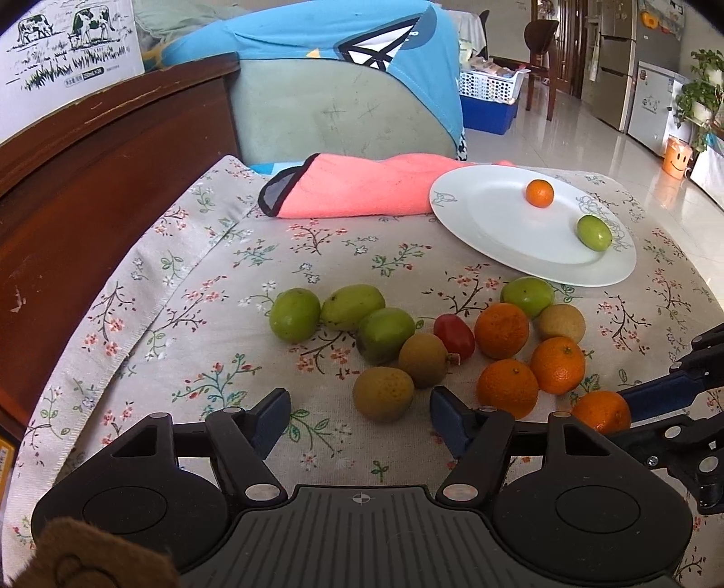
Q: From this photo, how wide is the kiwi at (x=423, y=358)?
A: Approximately 2.7 centimetres.
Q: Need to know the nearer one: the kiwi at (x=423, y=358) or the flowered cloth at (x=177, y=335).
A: The kiwi is nearer.
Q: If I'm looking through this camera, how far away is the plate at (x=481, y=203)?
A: Maybe 29.9 centimetres.
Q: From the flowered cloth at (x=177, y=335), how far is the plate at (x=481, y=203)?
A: Roughly 28.6 centimetres in a straight line.
